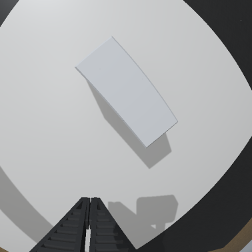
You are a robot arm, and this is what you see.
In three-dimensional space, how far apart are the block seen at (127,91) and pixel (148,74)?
5.5 cm.
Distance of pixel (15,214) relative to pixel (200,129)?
28.3 cm.
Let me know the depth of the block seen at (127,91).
9.7 cm.
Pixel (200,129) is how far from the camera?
16.6 cm.
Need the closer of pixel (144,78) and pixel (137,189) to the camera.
Pixel (144,78).
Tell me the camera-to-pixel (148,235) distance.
20.9 cm.
